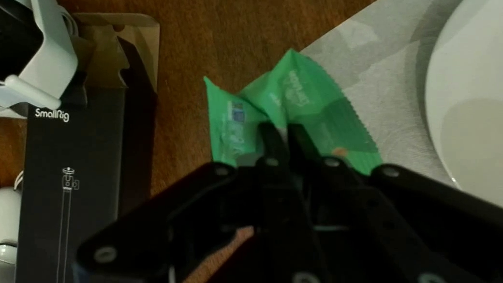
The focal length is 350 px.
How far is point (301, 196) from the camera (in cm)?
10.1
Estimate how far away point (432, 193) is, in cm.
10.9
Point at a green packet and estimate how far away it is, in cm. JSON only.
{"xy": [295, 96], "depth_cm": 16.4}
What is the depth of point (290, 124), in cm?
16.5
